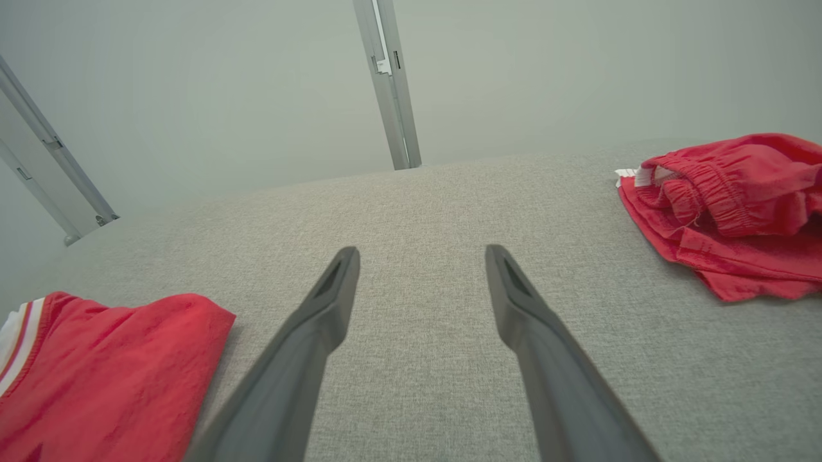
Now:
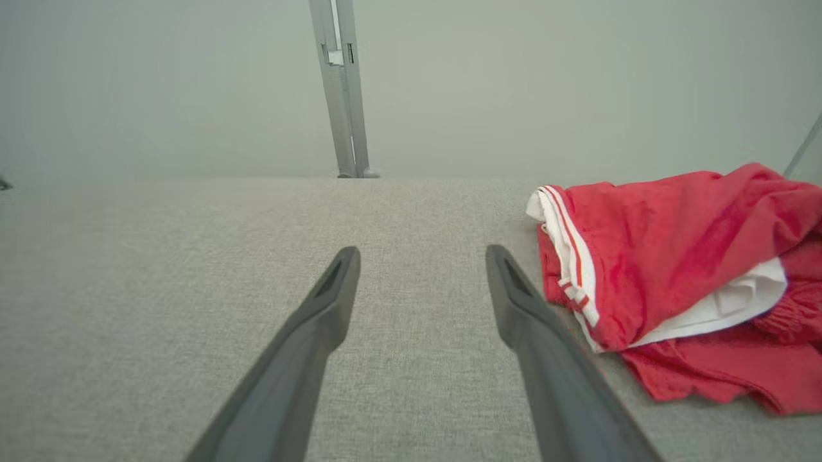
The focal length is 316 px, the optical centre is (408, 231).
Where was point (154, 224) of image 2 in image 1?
[261, 219]
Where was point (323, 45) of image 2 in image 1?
[373, 56]
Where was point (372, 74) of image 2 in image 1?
[418, 76]
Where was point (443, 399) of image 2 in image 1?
hidden
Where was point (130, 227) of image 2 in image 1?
[243, 223]
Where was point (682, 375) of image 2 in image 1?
[751, 278]
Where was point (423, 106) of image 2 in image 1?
[467, 98]
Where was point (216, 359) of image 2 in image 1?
hidden
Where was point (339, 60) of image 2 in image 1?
[387, 68]
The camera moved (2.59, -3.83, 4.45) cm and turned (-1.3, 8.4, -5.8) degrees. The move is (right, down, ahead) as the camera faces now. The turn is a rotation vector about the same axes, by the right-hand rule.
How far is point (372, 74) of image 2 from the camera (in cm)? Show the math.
Match in image 1: (418, 76)
Lens distortion: small
With the camera's turn undone = (418, 76) rotated by (1.3, -8.4, 5.8) degrees = (388, 66)
Disparity in x = 388 - 372 = 16 px
Pixels from centre = 388 - 408 = -20 px
Depth = (focal length * move right - pixels from centre * move ahead) / disparity = (316 * 2.59 - (-20) * 4.45) / 16 = (818.44 - (-89)) / 16 = 907.44 / 16 = 56.7 cm
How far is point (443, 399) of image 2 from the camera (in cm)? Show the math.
Match in image 1: hidden, so can't triangulate
Depth by eye: about 17.9 cm
